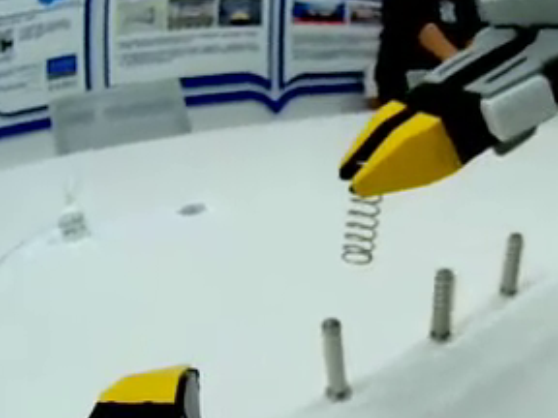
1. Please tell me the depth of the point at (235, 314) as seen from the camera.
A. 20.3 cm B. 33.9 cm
B
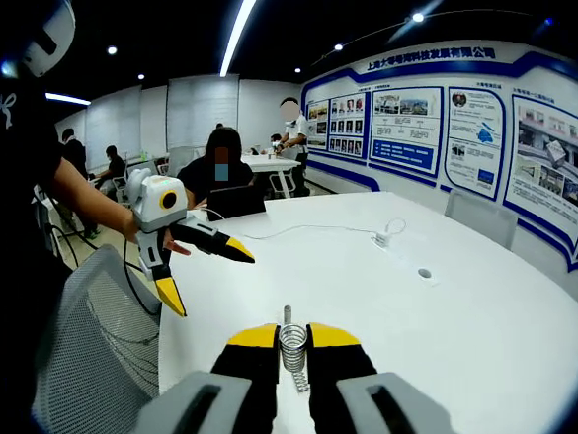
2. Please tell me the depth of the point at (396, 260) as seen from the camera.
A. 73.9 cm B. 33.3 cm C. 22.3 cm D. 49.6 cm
D
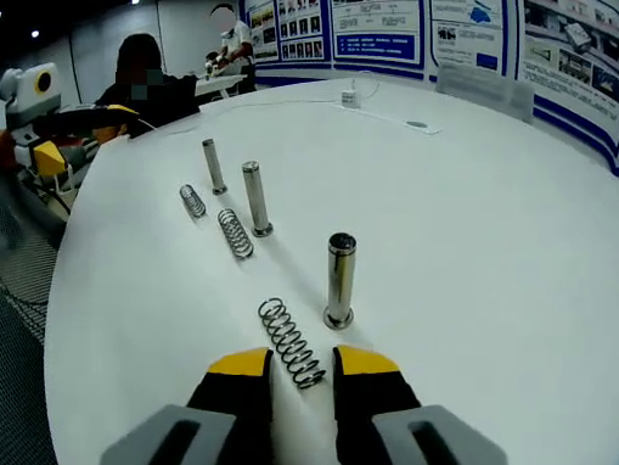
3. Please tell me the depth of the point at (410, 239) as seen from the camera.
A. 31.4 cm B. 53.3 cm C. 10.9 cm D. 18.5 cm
D
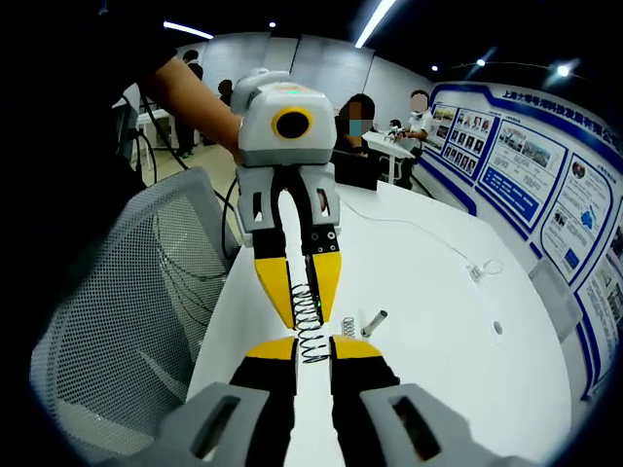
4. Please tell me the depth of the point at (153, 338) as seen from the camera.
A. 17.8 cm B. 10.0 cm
A
